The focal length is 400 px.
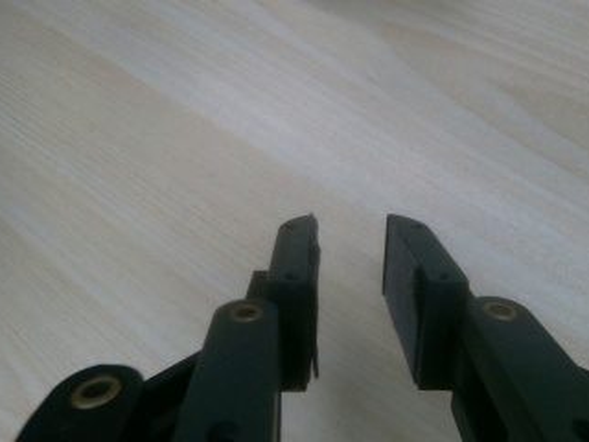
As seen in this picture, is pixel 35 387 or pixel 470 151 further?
pixel 35 387

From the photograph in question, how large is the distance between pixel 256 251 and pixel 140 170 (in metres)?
0.059

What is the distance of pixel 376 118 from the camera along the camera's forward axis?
0.470 feet

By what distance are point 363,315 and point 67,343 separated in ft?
0.373

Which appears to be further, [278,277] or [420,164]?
[420,164]

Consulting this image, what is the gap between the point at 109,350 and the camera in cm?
15.1

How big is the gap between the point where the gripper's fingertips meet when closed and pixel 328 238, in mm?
28

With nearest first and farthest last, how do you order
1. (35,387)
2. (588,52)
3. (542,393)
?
1. (542,393)
2. (588,52)
3. (35,387)

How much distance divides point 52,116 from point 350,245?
0.140m

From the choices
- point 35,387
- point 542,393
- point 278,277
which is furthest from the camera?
point 35,387

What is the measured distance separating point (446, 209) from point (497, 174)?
0.021m

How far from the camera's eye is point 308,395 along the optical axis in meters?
0.132

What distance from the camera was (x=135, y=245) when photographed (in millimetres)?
156

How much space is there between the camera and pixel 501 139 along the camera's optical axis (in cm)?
13.2

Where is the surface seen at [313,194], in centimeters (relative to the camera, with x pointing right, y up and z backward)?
(0.7, 1.0, -14.4)

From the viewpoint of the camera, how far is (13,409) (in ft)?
0.513

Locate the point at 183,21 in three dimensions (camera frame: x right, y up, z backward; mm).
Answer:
(-46, 84, -169)

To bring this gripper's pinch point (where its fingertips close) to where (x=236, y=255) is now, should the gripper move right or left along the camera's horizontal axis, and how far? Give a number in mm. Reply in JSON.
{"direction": "left", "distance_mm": 35}

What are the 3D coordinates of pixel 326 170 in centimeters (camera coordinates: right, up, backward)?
(1.2, 1.8, -14.4)

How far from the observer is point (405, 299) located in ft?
0.277

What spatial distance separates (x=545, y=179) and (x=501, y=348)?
9.0 cm

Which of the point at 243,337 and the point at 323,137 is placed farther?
the point at 323,137

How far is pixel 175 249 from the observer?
15.2 cm

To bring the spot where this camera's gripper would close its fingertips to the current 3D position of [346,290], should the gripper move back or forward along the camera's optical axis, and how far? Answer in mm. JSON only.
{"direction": "forward", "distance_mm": 23}

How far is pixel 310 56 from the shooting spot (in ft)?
0.503

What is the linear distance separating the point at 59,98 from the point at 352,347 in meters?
0.160

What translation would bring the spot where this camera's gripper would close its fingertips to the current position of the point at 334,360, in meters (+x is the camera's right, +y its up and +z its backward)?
(-0.001, -0.037, -0.020)
